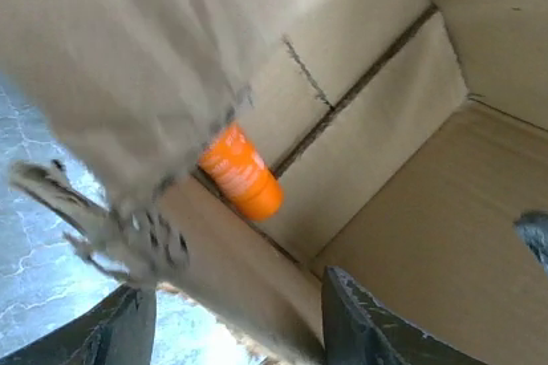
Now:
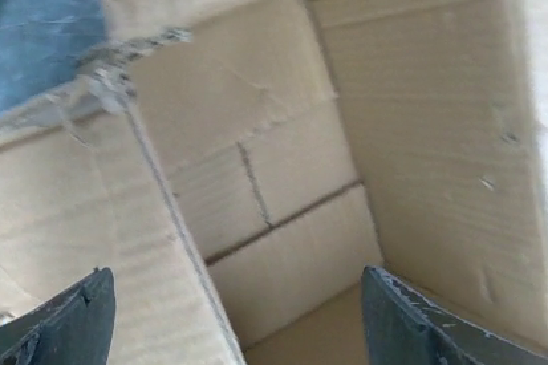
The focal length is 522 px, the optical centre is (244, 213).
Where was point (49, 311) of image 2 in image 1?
on the gripper
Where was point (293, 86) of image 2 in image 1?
out of view
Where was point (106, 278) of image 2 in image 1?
on the gripper
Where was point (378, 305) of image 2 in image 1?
on the gripper
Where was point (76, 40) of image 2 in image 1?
out of view
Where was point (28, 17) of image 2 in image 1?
out of view
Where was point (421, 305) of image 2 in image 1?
on the gripper
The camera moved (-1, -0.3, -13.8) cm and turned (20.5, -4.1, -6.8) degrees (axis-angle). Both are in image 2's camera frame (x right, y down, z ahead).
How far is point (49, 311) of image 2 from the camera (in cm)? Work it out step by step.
In image 1: it moves with the camera, so can't triangulate
Depth: about 11.1 cm
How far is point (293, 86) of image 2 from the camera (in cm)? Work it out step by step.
In image 1: out of view, so can't triangulate
Depth: about 40.9 cm
